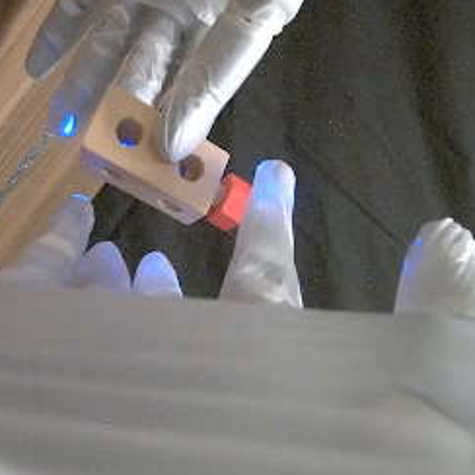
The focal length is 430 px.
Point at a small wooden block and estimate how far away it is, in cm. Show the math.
Pixel: (176, 185)
Edge pixels: (91, 122), (215, 196)
Apparent size = √((215 − 91)² + (196 − 122)²) = 144 px
Actual size ≈ 6.4 cm
Distance = focal length × actual size ÷ apparent size = 430 × 6.4 ÷ 144 = 19.1 cm
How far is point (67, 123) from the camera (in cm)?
23.4
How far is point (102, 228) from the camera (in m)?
0.680
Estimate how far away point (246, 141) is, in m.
0.709
